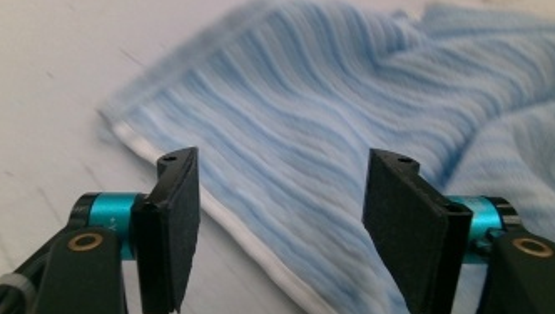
What's the range from the camera to point [67, 182] in cm? Roughly is fine.
Answer:
14 cm
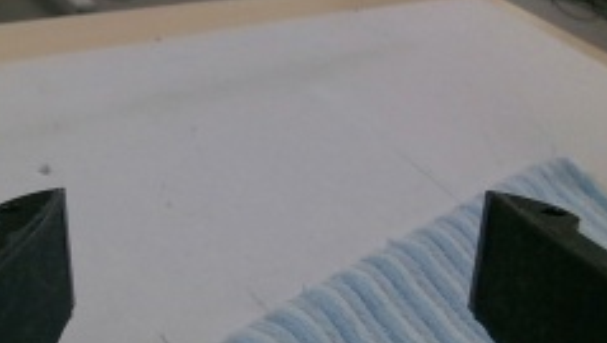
What's the range from the camera to point [440, 260] in cm? Roughly is fine.
Answer:
27 cm
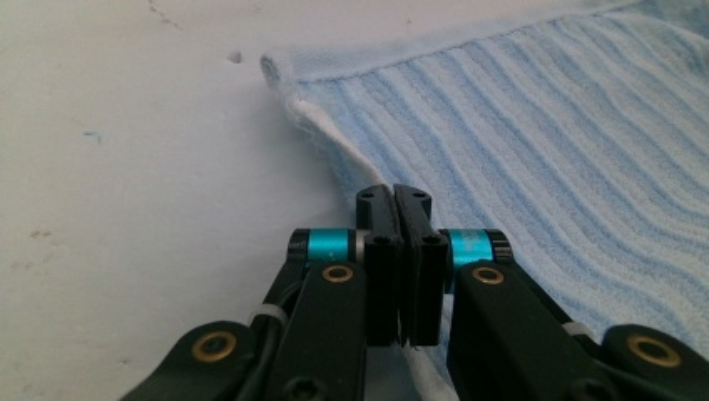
What's the range from the camera to point [517, 304] in cm? Roughly is fine.
Answer:
6 cm
